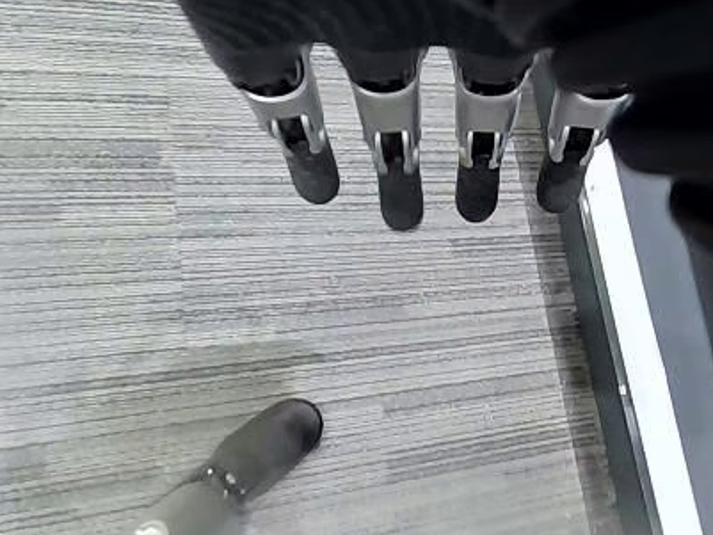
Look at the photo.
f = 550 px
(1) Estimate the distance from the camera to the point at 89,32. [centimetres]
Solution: 59.5 cm.
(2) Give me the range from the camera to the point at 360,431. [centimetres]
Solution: 53.5 cm.
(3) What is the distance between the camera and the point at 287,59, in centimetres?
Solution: 10.5 cm.
